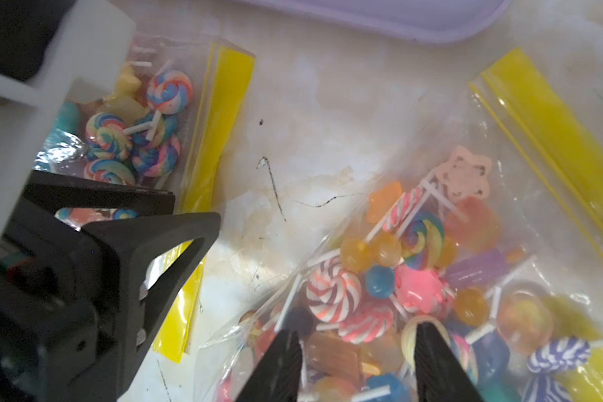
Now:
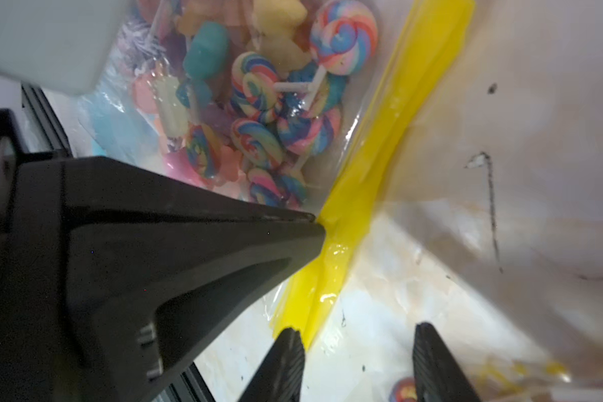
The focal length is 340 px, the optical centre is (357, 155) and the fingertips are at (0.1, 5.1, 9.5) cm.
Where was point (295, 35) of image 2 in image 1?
[135, 96]
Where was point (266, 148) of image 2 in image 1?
[121, 176]
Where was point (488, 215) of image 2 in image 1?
[272, 191]
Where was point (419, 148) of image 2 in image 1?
[230, 165]
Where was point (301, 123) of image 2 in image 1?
[150, 154]
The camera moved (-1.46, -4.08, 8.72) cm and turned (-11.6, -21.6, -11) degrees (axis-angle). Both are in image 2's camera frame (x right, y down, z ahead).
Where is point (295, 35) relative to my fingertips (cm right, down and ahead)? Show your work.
In image 1: (135, 96)
Lens distortion: small, but non-square pixels can throw off triangulation
Depth by eye ≈ 13.8 cm
Right of the camera ≈ -2.5 cm
Down from the camera ≈ -4.5 cm
Offset = (right, down, depth) - fingertips = (-2.5, -4.5, 13.8) - (0.1, 5.1, 9.5) = (-2.6, -9.6, 4.3) cm
Between the fingers? no
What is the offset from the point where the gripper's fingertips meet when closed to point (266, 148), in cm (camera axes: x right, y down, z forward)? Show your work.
In image 1: (121, 176)
Lens distortion: small, but non-square pixels can throw off triangulation
Depth by eye ≈ 15.1 cm
Right of the camera = (x - centre x) · depth / focal length = (266 - 357) · 15.1 / 340 = -4.0 cm
Down from the camera = (y - centre y) · depth / focal length = (148 - 155) · 15.1 / 340 = -0.3 cm
Offset = (right, down, depth) - fingertips = (-4.0, -0.3, 15.1) - (0.1, 5.1, 9.5) = (-4.1, -5.4, 5.6) cm
Between the fingers? no
